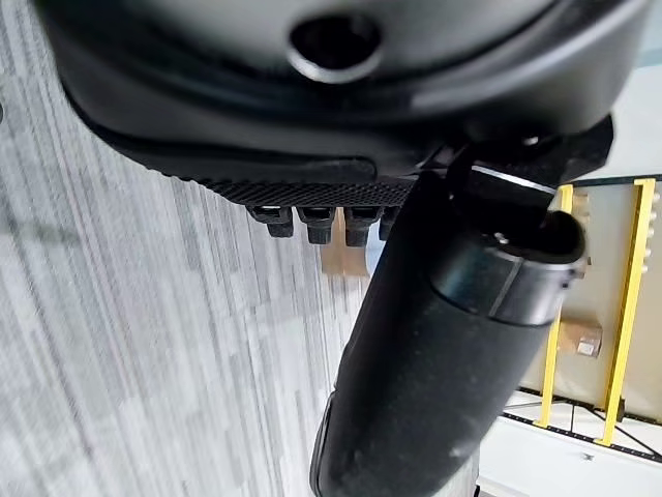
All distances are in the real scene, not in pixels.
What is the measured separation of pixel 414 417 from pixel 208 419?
2.816 feet

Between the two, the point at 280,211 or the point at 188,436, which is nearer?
the point at 280,211

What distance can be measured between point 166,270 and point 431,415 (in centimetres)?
70.0

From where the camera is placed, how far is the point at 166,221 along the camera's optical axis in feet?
2.086

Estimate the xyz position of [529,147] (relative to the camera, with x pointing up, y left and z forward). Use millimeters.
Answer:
(21, -33, 59)

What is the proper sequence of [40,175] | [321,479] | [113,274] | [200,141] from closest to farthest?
[200,141]
[321,479]
[40,175]
[113,274]

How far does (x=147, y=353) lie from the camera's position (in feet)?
2.073

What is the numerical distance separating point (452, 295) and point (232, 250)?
77.6 centimetres

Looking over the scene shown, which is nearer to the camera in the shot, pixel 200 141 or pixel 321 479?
pixel 200 141

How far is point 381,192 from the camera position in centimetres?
9.3

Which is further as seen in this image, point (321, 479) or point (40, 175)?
point (40, 175)

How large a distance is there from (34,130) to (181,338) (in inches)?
17.41

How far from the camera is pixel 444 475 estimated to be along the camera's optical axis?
0.079 meters

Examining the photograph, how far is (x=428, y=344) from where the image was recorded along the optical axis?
0.067 metres

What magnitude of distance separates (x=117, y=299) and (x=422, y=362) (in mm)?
677

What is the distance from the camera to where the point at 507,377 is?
6.8 centimetres

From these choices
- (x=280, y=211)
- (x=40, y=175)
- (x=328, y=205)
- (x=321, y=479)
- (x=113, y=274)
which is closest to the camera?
(x=321, y=479)

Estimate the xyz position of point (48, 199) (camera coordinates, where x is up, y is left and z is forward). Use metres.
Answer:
(0.099, 0.466, 0.480)

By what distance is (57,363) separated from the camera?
1.668 feet

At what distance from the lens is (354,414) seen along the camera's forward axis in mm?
81

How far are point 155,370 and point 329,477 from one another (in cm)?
70.5

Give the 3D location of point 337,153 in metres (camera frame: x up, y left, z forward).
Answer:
(0.022, 0.002, 0.064)

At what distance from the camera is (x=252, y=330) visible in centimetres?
85.3
